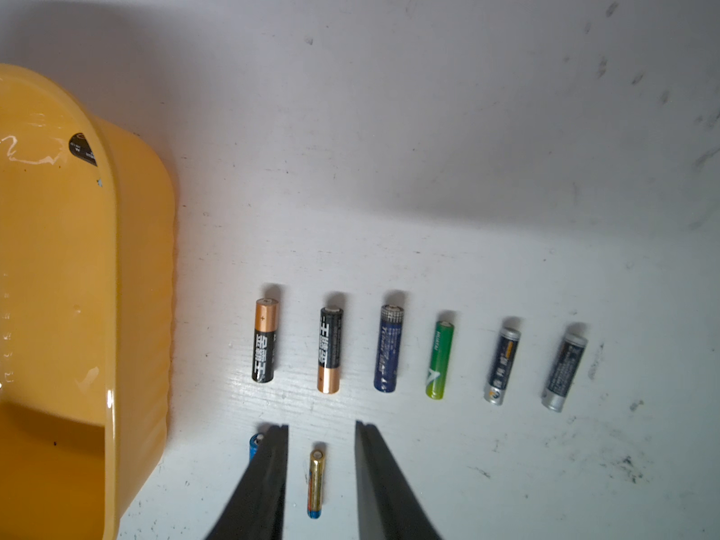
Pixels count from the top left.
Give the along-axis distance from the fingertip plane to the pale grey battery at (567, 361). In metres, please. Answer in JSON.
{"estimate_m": 0.067}

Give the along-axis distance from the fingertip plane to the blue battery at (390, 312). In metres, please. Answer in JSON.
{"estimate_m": 0.081}

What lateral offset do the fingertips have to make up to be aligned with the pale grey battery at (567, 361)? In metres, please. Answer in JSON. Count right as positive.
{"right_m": 0.138}

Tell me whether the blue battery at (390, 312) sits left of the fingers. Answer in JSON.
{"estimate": false}

